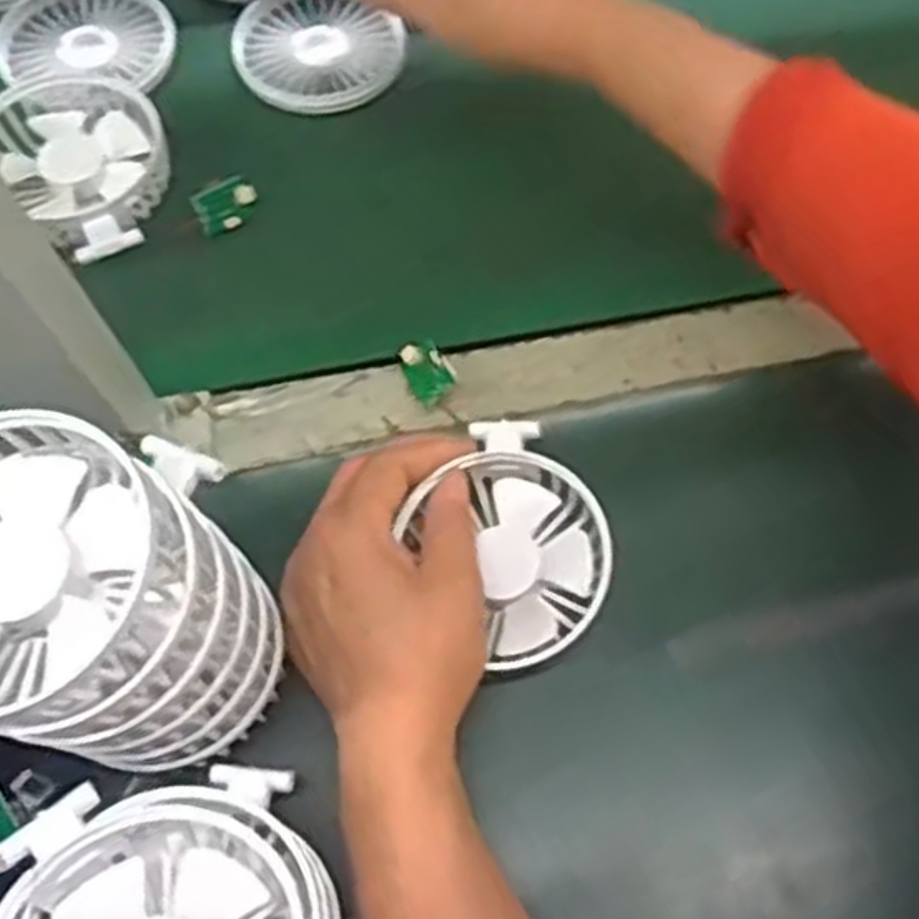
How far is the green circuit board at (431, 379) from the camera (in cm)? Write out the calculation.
Edge pixels: (402, 346), (443, 402)
Physical size ≈ 3.2 cm
Size in pixels = sqrt((443 - 402)^2 + (402 - 346)^2) = 69 px
Focal length ≈ 1080 px
Depth = focal length * physical size / size in pixels = 1080 * 3.2 / 69 = 50.1 cm
